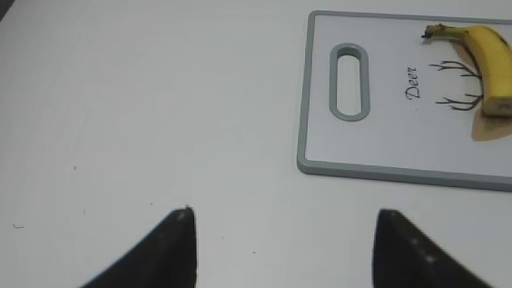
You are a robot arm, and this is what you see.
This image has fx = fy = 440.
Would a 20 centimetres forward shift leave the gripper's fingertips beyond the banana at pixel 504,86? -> no
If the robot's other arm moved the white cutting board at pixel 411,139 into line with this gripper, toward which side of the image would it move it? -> left
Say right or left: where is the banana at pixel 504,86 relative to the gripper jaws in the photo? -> right
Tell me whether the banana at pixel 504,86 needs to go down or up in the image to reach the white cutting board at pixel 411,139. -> down
